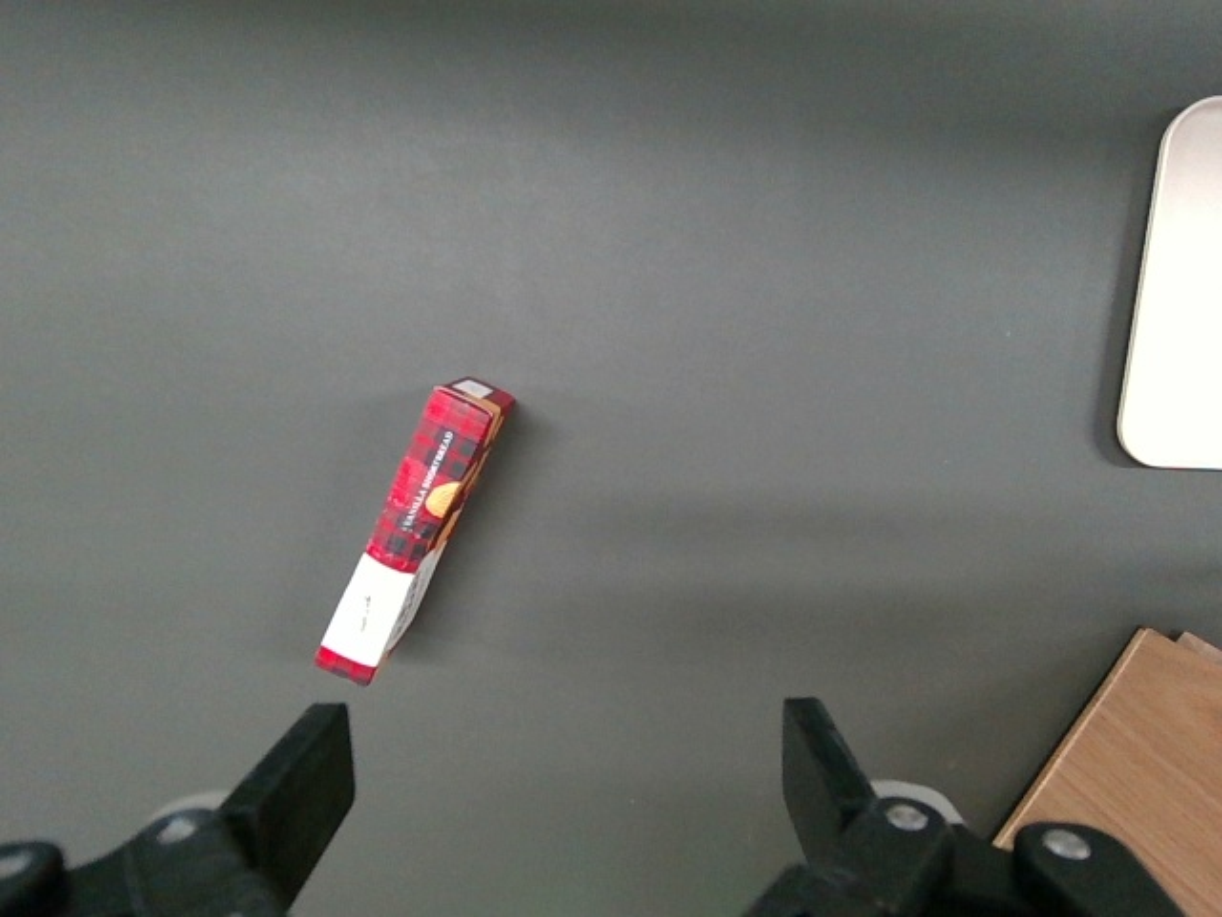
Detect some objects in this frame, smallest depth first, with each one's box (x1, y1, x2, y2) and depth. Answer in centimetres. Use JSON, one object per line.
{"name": "red and white box", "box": [315, 378, 516, 684], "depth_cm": 47.8}
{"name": "white plastic tray", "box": [1117, 97, 1222, 470], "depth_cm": 56.5}

